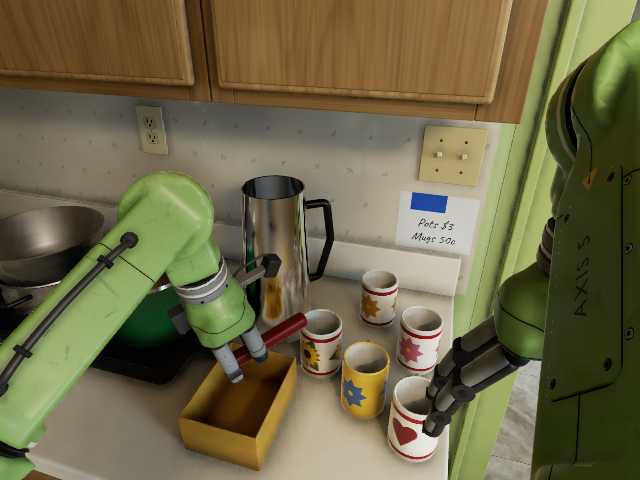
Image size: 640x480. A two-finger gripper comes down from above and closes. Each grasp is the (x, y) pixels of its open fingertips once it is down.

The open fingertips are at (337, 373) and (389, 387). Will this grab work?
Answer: Yes

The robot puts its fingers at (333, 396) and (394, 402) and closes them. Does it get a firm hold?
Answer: No

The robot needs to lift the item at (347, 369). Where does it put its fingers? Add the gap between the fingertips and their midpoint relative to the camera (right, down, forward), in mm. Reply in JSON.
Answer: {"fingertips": [[336, 368], [393, 375]], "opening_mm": 90, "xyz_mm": [71, 208, 667]}

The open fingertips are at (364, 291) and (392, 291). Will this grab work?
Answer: No

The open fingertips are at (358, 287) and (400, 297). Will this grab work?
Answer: Yes

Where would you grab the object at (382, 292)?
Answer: [[356, 289], [401, 294]]

